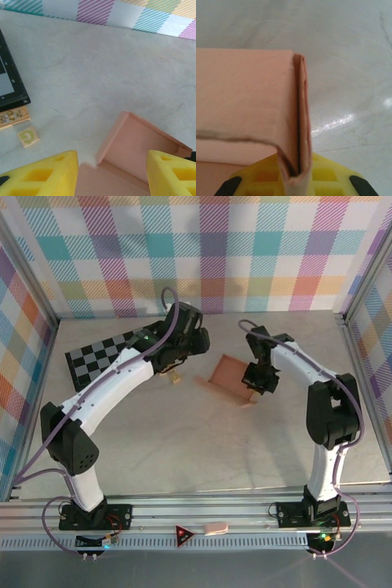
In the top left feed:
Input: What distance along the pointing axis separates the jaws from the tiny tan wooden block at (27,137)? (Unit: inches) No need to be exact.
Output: ~7 inches
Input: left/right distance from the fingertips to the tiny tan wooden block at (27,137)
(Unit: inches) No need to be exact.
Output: Left by 6 inches
